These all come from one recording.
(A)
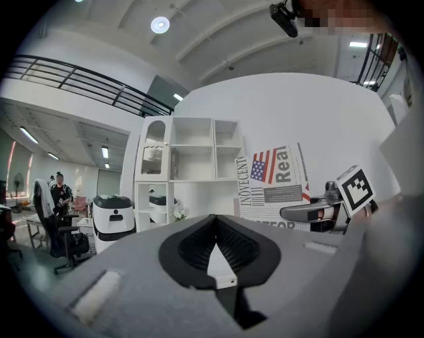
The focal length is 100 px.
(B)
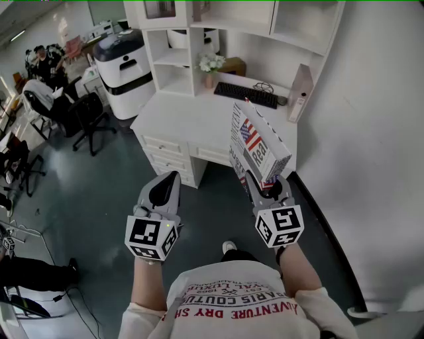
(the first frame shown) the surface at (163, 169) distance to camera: 777 mm
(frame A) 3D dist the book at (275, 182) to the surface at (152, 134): 998 mm
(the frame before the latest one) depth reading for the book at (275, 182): 215 mm
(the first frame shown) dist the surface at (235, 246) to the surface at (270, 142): 1122 mm
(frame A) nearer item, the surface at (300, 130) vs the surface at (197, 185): The surface at (300, 130)
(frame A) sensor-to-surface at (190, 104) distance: 2123 mm
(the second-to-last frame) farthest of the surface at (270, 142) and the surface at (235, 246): The surface at (270, 142)
